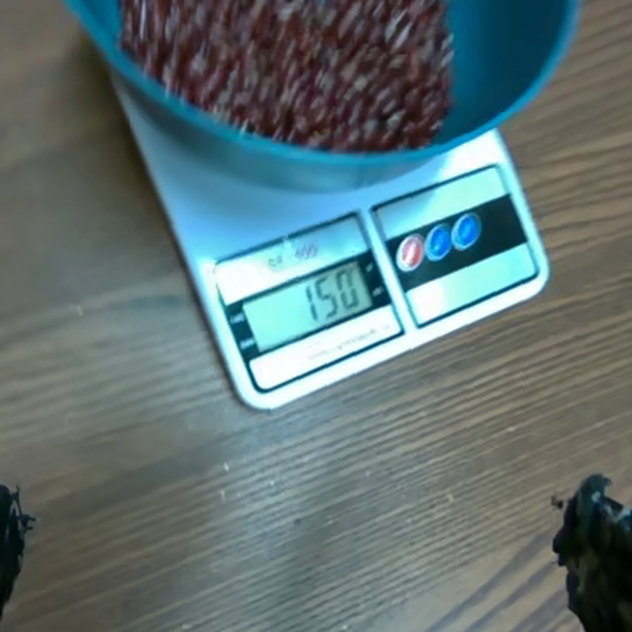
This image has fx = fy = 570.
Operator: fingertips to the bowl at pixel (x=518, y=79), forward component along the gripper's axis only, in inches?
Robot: 5 inches forward.
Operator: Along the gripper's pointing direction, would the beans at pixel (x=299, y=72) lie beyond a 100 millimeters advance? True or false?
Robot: True
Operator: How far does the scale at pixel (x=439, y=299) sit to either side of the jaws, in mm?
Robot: 60 millimeters right, roughly.
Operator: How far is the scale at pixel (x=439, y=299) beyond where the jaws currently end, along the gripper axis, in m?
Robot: Roughly 0.15 meters.
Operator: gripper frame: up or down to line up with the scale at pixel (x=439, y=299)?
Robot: Move the gripper down.
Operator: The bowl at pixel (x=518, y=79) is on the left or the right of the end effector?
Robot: Right, as far as I can tell.
